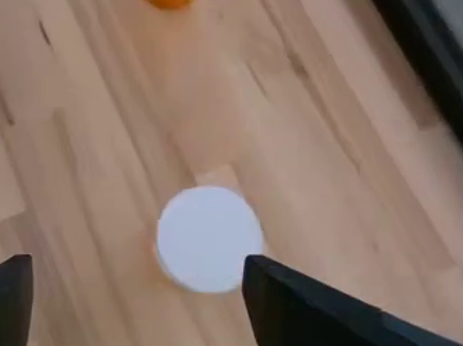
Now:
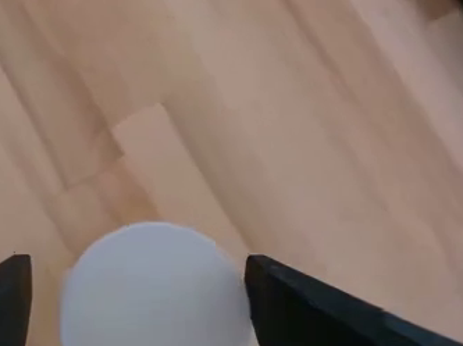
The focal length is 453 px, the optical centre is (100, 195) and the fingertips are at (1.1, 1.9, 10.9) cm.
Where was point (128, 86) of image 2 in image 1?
[206, 148]
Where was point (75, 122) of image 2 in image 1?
[170, 169]
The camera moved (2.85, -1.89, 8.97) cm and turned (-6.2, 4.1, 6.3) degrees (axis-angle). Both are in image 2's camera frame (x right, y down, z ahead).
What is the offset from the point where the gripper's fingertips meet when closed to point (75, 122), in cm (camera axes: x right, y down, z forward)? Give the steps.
In image 1: (170, 169)
Lens distortion: small
Without the rotation = (170, 169) rotated by (6.2, -4.1, -6.3) degrees = (132, 114)
Disparity in x = 132 - 75 = 57 px
Pixels from centre = 132 - 100 = 32 px
Depth = (focal length · move right - pixels from centre · move ahead) / disparity = (453 · 2.85 - 32 · 8.97) / 57 = (1291.05 - 287.04) / 57 = 1004.01 / 57 = 17.6 cm
Right of the camera = (x - centre x) · depth / focal length = (75 - 100) · 17.6 / 453 = -1.0 cm
Down from the camera = (y - centre y) · depth / focal length = (122 - 195) · 17.6 / 453 = -2.8 cm
From the fingertips = (right, down, depth) - fingertips = (-1.0, -2.8, 17.6) - (1.1, 1.9, 10.9) = (-2.1, -4.7, 6.7) cm
Between the fingers? no
